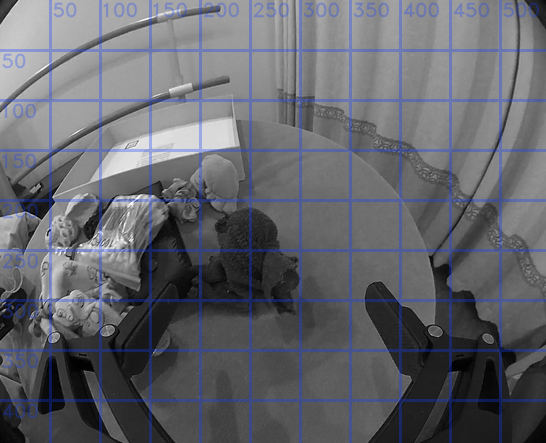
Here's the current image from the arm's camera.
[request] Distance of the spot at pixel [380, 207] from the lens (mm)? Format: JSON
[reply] {"value_mm": 238}
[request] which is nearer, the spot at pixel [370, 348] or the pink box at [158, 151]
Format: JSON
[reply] {"value": "spot at pixel [370, 348]"}
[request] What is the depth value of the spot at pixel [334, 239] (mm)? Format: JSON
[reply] {"value_mm": 209}
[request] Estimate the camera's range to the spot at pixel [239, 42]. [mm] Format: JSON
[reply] {"value_mm": 1205}
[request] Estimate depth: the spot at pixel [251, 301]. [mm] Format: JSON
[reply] {"value_mm": 160}
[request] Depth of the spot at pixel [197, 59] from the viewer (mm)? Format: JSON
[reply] {"value_mm": 1158}
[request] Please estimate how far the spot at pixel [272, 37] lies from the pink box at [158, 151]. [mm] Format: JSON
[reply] {"value_mm": 1604}
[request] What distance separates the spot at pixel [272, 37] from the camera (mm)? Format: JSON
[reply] {"value_mm": 1277}
